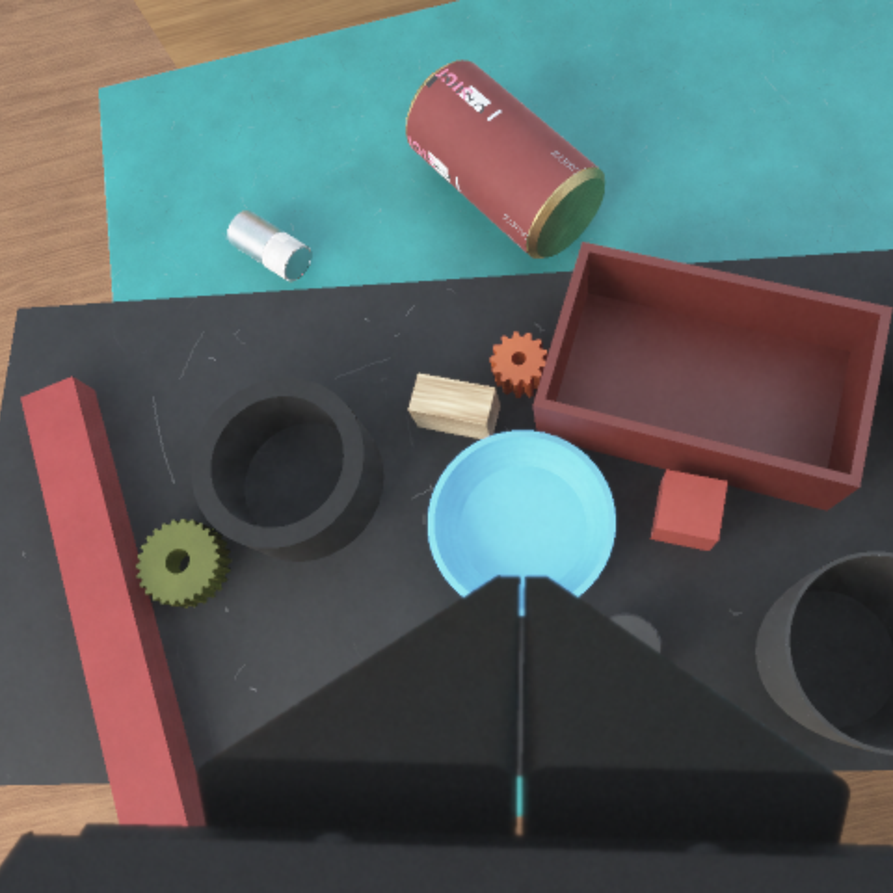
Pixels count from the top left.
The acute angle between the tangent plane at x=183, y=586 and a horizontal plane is 1°.
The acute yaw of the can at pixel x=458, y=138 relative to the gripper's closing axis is 46°.
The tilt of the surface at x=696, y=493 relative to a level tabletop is 0°.
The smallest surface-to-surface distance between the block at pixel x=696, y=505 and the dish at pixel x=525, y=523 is 2.1 cm.
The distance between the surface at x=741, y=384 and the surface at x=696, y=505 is 9.1 cm.
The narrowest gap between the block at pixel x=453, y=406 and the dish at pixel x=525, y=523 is 0.4 cm.
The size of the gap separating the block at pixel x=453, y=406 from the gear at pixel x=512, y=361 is 0.8 cm.
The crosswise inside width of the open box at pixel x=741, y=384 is 9.2 cm.
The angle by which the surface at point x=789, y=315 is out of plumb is 0°.
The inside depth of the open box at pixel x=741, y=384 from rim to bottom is 5.0 cm.
